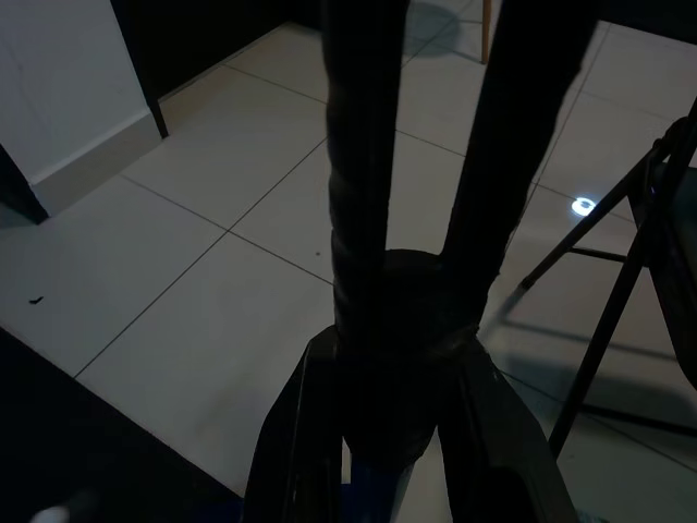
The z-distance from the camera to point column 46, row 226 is 98 cm.
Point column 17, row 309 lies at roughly 86 cm from the camera.
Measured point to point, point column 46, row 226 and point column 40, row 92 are 28 cm apart.
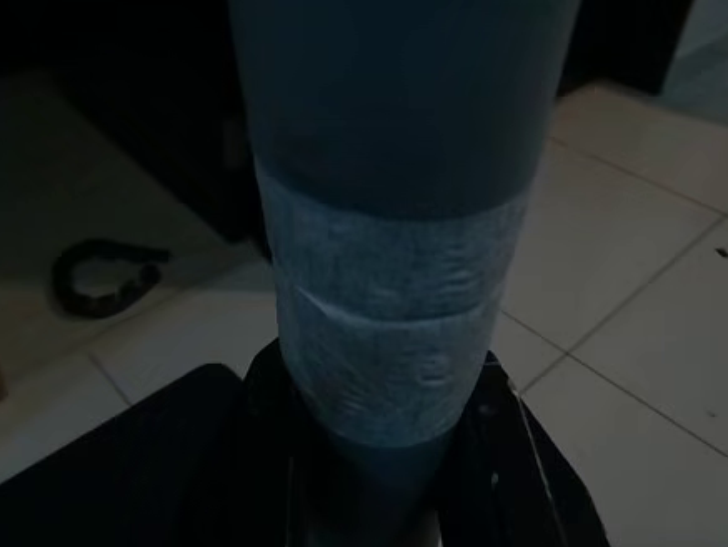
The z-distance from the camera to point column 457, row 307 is 6 cm.
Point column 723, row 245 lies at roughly 128 cm from the camera.
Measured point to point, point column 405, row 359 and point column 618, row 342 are 111 cm apart.
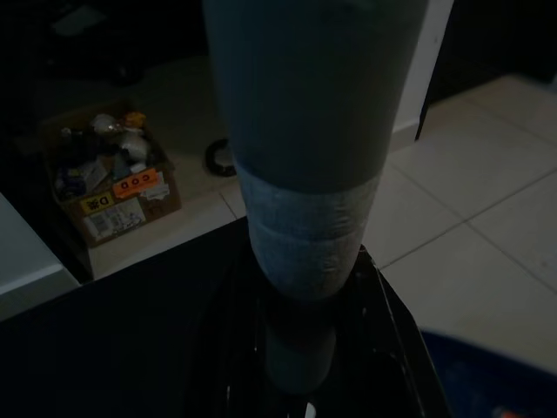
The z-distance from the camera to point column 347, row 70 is 6 cm.
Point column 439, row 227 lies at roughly 103 cm from the camera.
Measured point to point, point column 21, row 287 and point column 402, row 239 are 101 cm apart.
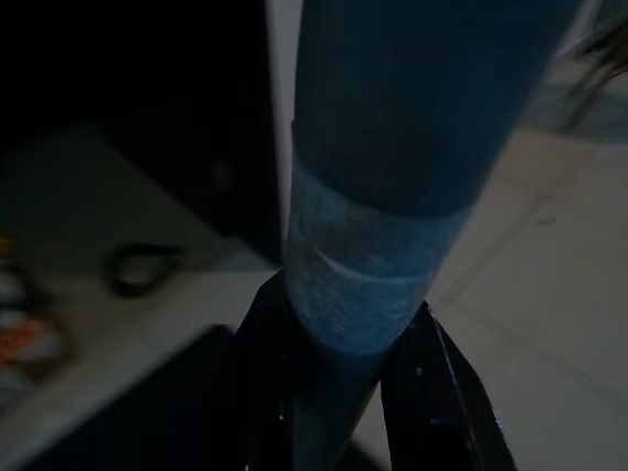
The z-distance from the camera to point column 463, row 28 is 6 cm.
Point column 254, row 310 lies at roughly 7 cm from the camera.
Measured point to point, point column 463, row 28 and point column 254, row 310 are 5 cm apart.
